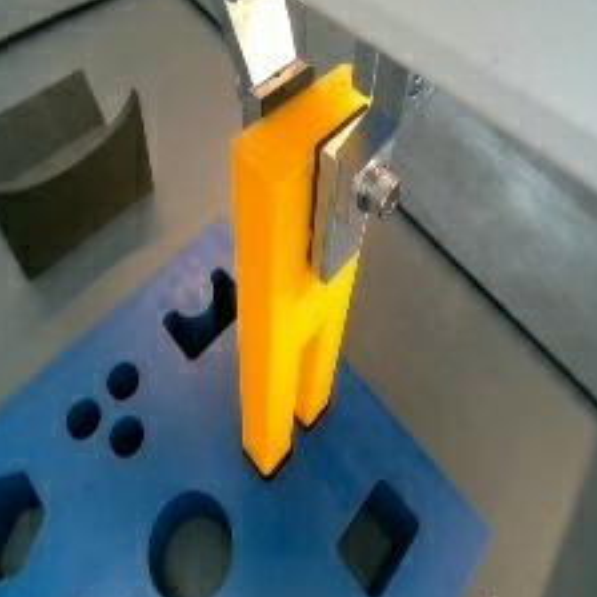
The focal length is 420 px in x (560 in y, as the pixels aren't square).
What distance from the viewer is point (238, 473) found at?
0.228 meters

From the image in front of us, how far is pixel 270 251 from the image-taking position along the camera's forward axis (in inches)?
4.88

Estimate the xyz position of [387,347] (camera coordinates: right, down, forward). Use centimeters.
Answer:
(7.0, 2.9, 33.4)

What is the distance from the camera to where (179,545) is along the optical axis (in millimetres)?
251

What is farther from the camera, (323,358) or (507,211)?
(507,211)

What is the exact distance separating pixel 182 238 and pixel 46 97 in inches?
6.21

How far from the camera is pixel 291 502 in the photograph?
0.225m

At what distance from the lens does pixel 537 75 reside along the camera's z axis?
64 millimetres

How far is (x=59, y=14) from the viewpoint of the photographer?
464mm

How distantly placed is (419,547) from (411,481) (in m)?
0.027

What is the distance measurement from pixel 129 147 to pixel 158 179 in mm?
51

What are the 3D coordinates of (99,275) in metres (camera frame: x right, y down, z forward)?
(-0.160, -0.014, 0.329)

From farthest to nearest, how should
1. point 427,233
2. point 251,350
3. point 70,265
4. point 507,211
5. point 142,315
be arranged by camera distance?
point 427,233 → point 507,211 → point 70,265 → point 142,315 → point 251,350

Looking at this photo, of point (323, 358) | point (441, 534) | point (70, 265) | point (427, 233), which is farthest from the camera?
point (427, 233)

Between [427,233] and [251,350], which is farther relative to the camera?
[427,233]

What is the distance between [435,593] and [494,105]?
20.4 centimetres

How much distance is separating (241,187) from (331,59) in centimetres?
34.6

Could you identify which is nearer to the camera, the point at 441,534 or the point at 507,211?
the point at 441,534

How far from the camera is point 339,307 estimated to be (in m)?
0.180

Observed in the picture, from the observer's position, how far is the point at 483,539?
0.230 m

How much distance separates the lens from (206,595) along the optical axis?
24.1cm

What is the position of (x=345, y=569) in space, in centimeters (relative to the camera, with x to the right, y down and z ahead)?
(2.4, 10.5, 21.4)

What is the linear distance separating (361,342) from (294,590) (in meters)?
0.160
